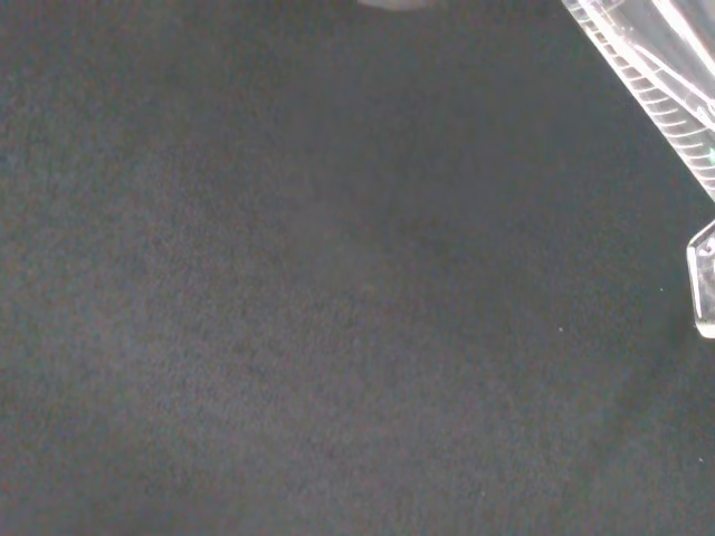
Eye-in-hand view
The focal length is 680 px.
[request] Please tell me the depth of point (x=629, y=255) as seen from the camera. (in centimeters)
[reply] 27.6 cm.
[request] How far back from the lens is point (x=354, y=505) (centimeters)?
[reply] 29.3 cm.
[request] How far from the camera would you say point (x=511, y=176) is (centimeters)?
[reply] 27.1 cm.
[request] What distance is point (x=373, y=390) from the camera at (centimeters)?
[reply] 28.5 cm.
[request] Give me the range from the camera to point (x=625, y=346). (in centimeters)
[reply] 28.3 cm.
